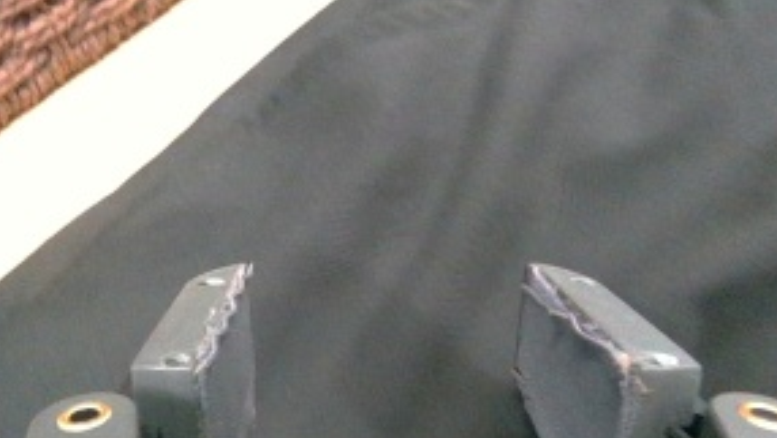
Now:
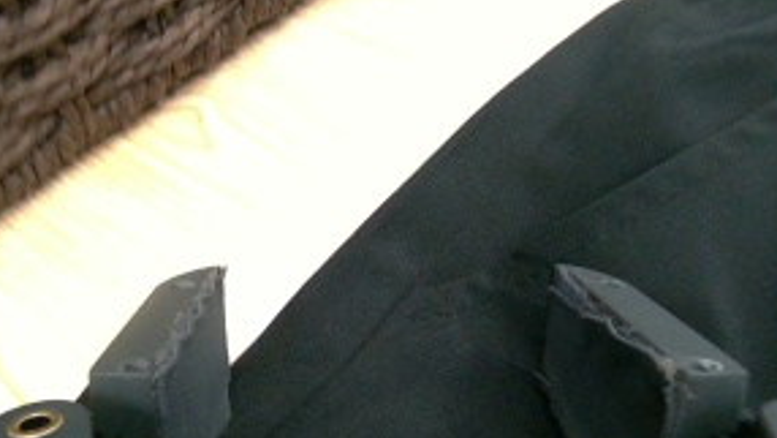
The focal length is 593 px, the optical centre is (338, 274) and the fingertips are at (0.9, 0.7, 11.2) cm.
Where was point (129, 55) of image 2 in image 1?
[89, 12]
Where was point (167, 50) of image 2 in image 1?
[115, 7]
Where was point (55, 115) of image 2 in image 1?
[47, 50]
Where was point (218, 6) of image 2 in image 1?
out of view
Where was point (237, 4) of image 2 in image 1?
out of view
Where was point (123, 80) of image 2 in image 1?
[88, 27]
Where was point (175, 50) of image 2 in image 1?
[121, 7]
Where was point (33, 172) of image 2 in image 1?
[37, 88]
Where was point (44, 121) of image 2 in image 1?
[40, 53]
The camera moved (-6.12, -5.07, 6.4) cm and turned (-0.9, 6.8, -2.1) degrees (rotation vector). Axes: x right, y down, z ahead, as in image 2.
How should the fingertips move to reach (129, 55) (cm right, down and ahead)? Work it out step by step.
Same point in image 1: (89, 12)
Lens distortion: small
Corrected for the turn = (89, 12) rotated by (0.9, -6.8, 2.1) degrees = (10, -26)
Shift in x = 10 - 129 = -119 px
Pixels from centre = 10 - 338 = -328 px
Depth = (focal length * move right - pixels from centre * move ahead) / shift = (593 * (-6.12) - (-328) * 6.4) / (-119) = (-3629.16 - (-2099.2)) / (-119) = -1529.96 / (-119) = 12.9 cm
Right of the camera = (x - centre x) * depth / focal length = (129 - 338) * 12.9 / 593 = -4.5 cm
Down from the camera = (y - centre y) * depth / focal length = (55 - 274) * 12.9 / 593 = -4.8 cm
From the fingertips = (right, down, depth) - fingertips = (-4.5, -4.8, 12.9) - (0.9, 0.7, 11.2) = (-5.4, -5.5, 1.7) cm
Would closing now pinch that exact spot? no
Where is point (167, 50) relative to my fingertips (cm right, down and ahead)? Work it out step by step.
Same point in image 1: (115, 7)
Lens distortion: small
Corrected for the turn = (115, 7) rotated by (0.9, -6.8, 2.1) degrees = (39, -29)
Shift in x = 39 - 167 = -128 px
Pixels from centre = 39 - 338 = -299 px
Depth = (focal length * move right - pixels from centre * move ahead) / shift = (593 * (-6.12) - (-299) * 6.4) / (-128) = (-3629.16 - (-1913.6)) / (-128) = -1715.56 / (-128) = 13.4 cm
Right of the camera = (x - centre x) * depth / focal length = (167 - 338) * 13.4 / 593 = -3.9 cm
Down from the camera = (y - centre y) * depth / focal length = (50 - 274) * 13.4 / 593 = -5.1 cm
From the fingertips = (right, down, depth) - fingertips = (-3.9, -5.1, 13.4) - (0.9, 0.7, 11.2) = (-4.8, -5.8, 2.2) cm
Would closing now pinch that exact spot? no
